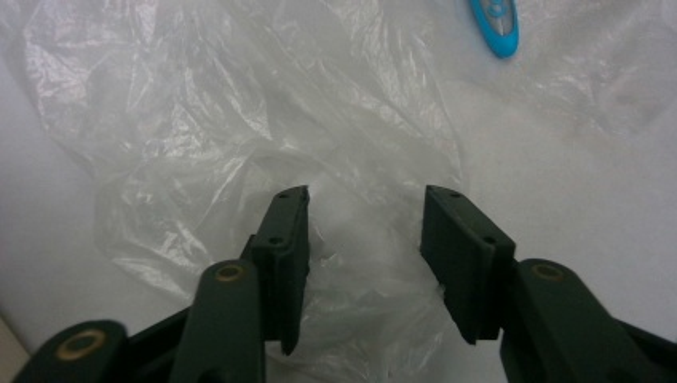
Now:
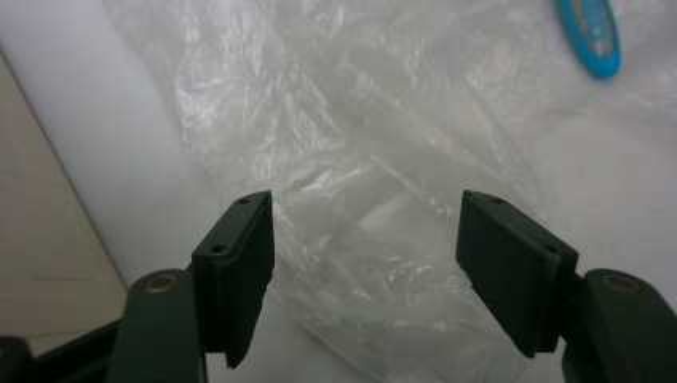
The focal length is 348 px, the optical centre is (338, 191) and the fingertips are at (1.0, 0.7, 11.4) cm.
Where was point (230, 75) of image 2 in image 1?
[112, 38]
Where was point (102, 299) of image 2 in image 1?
out of view
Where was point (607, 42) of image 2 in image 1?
[507, 21]
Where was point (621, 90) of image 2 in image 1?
[519, 70]
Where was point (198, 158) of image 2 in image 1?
[65, 138]
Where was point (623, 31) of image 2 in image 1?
[520, 12]
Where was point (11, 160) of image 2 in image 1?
out of view
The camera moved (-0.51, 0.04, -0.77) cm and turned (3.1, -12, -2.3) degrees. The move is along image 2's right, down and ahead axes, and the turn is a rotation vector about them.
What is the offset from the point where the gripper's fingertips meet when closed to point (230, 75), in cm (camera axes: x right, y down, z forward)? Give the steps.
Match in image 1: (112, 38)
Lens distortion: small
Without the rotation = (112, 38) rotated by (-3.1, 12, 2.3) degrees = (213, 67)
Disparity in x = 213 - 230 = -17 px
Pixels from centre = 213 - 338 = -125 px
Depth = (focal length * move right - pixels from centre * move ahead) / disparity = (348 * (-0.51) - (-125) * (-0.77)) / (-17) = (-177.48 - 96.25) / (-17) = -273.73 / (-17) = 16.1 cm
Right of the camera = (x - centre x) * depth / focal length = (230 - 338) * 16.1 / 348 = -5.0 cm
Down from the camera = (y - centre y) * depth / focal length = (75 - 191) * 16.1 / 348 = -5.4 cm
From the fingertips = (right, down, depth) - fingertips = (-5.0, -5.4, 16.1) - (1.0, 0.7, 11.4) = (-6.0, -6.1, 4.7) cm
Is that point where the fingertips would close? no
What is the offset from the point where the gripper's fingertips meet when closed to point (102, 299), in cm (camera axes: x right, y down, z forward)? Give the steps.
Match in image 1: out of view, so can't triangulate
Depth: about 11.4 cm
Right of the camera = (x - centre x) * depth / focal length = (102 - 338) * 11.4 / 348 = -7.7 cm
Down from the camera = (y - centre y) * depth / focal length = (299 - 191) * 11.4 / 348 = 3.5 cm
From the fingertips = (right, down, depth) - fingertips = (-7.7, 3.5, 11.4) - (1.0, 0.7, 11.4) = (-8.7, 2.8, 0.0) cm
Is that point where the fingertips would close? no
